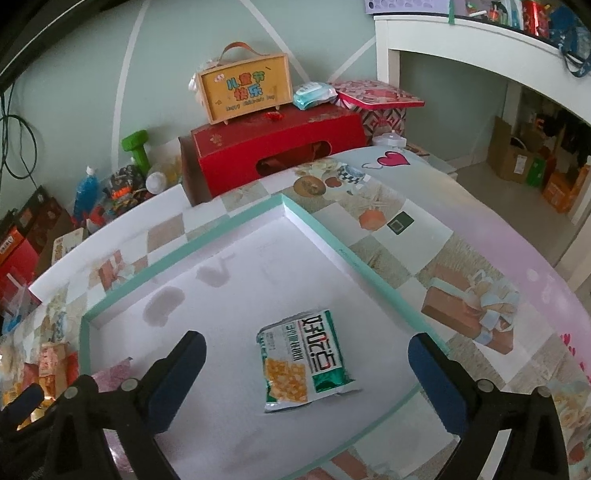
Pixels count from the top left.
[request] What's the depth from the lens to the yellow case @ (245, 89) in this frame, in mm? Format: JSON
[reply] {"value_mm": 465}
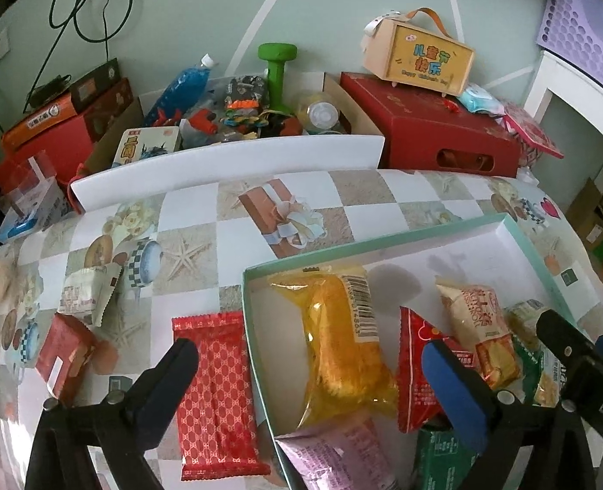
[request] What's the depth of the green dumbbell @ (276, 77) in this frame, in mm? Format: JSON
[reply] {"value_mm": 438}
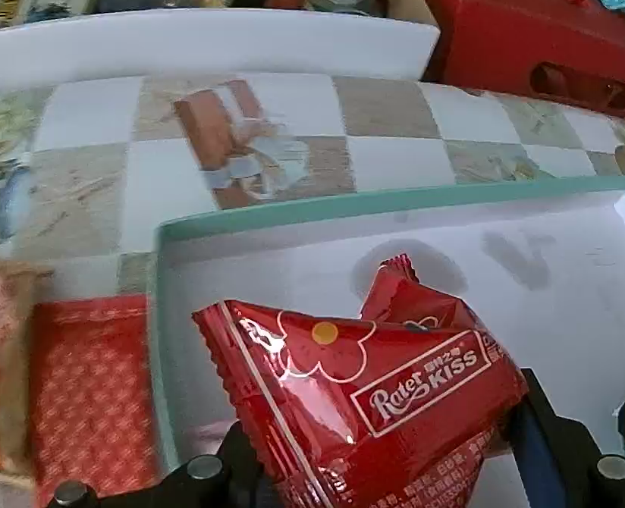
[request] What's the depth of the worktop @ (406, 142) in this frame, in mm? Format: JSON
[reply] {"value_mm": 270}
